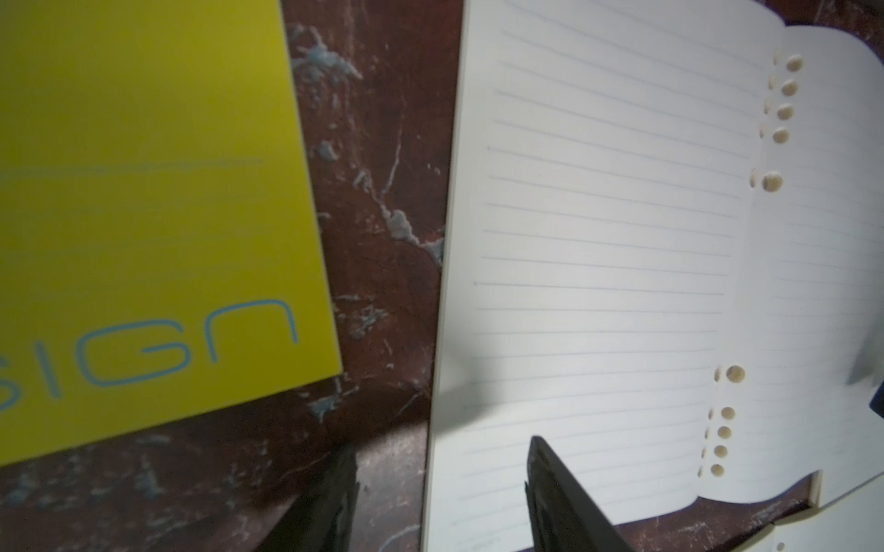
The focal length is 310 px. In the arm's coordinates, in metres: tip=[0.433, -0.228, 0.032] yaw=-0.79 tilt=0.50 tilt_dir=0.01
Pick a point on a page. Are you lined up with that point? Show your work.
Page: at (609, 102)
Spot straight below the gripper: (430, 431)
Offset right in the image: about 0.067 m
Offset up in the image: about 0.106 m
Image right, in the arm's axes = (cos(yaw), sin(yaw)) = (cos(-0.79), sin(-0.79)) = (0.704, -0.710)
Image up, in the arm's axes = (-sin(yaw), cos(yaw)) = (0.710, 0.704)
Move = offset right * image right + offset up * image up = 0.067 * (0.704, -0.710) + 0.106 * (0.710, 0.704) = (0.122, 0.027) m
Target = tip + move = (0.433, -0.228) + (0.122, 0.027) = (0.555, -0.201) m
Length of the move = sqrt(0.122^2 + 0.027^2) = 0.125 m
Lined up (within 0.02 m)? 0.125 >= 0.02, so no
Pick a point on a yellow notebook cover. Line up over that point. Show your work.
Yellow notebook cover: at (167, 311)
Spot straight below the gripper: (430, 431)
Offset right in the image: about -0.068 m
Offset up in the image: about 0.045 m
Image right, in the arm's axes = (cos(yaw), sin(yaw)) = (cos(-0.79), sin(-0.79)) = (0.704, -0.710)
Image up, in the arm's axes = (-sin(yaw), cos(yaw)) = (0.710, 0.704)
Move = offset right * image right + offset up * image up = -0.068 * (0.704, -0.710) + 0.045 * (0.710, 0.704) = (-0.016, 0.080) m
Target = tip + move = (0.433, -0.228) + (-0.016, 0.080) = (0.417, -0.148) m
Length of the move = sqrt((-0.016)^2 + 0.080^2) = 0.082 m
Lined up before moving (within 0.02 m)? 0.082 >= 0.02, so no
